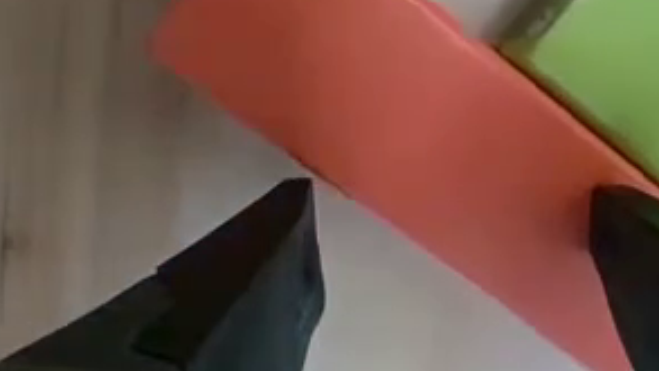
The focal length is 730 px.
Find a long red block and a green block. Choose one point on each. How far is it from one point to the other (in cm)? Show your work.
Long red block: at (313, 41), depth ≈ 9.2 cm
Green block: at (628, 50), depth ≈ 10.3 cm
Offset across the image ≈ 4.3 cm
Depth offset = 10.3 − 9.2 = 1.1 cm
Straight-line distance = √(offset across the image² + depth offset²) = √(4.3² + 1.1²) = 4.4 cm
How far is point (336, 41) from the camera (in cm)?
9.3
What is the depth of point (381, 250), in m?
0.117
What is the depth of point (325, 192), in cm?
11.4
